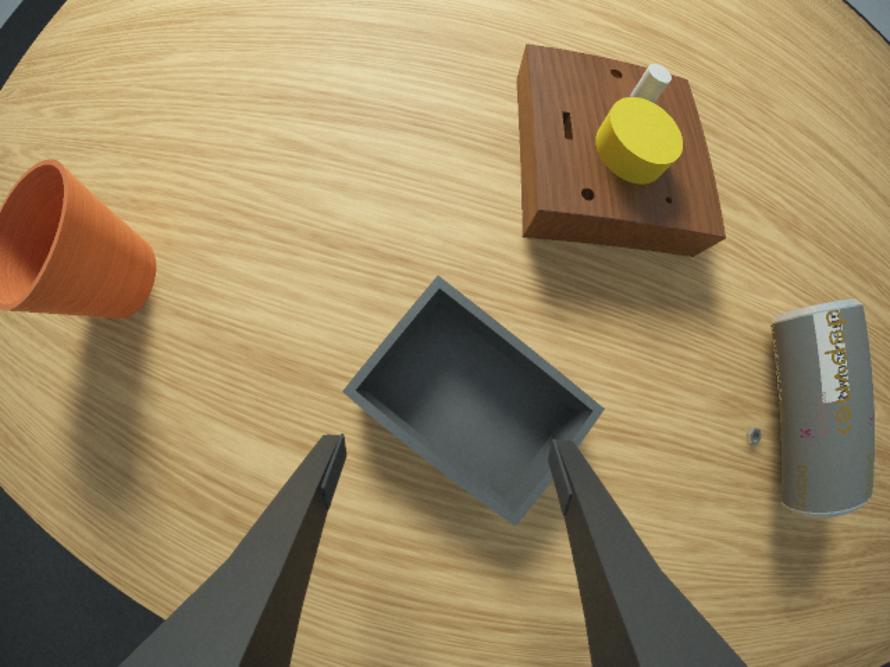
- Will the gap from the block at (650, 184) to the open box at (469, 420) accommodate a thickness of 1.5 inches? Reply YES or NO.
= YES
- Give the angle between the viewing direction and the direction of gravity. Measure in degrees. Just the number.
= 8
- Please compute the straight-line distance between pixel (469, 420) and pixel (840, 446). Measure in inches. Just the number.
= 8.2
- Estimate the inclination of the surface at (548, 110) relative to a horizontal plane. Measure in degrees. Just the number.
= 0
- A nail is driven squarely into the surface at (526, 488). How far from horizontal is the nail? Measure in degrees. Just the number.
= 1
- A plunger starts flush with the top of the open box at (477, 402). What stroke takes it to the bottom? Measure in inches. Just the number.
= 1.2
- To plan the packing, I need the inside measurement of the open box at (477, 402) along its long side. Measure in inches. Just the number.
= 3.3
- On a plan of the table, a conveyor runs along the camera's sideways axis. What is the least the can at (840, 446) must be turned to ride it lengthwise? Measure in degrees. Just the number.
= 85
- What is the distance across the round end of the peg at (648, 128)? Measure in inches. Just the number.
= 1.6
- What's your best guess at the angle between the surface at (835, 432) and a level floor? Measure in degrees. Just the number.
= 46
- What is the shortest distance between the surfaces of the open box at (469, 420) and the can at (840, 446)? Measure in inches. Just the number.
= 5.1
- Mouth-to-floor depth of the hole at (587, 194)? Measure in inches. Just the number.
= 0.2
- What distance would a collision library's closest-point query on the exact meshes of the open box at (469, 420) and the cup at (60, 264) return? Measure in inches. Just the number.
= 5.4
